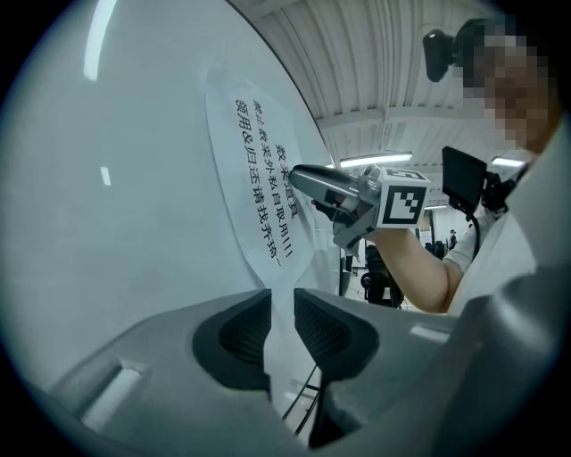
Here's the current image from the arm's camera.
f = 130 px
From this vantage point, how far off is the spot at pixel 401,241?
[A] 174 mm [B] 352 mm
[A] 174 mm
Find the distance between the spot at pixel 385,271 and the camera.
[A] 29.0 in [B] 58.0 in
[B] 58.0 in
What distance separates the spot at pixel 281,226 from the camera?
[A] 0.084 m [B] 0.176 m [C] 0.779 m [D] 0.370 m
[B] 0.176 m
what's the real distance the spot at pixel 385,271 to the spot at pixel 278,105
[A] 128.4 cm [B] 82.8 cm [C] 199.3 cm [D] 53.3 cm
[C] 199.3 cm
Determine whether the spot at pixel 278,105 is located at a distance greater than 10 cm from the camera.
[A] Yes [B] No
[A] Yes
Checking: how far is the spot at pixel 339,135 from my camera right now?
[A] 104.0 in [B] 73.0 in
[B] 73.0 in
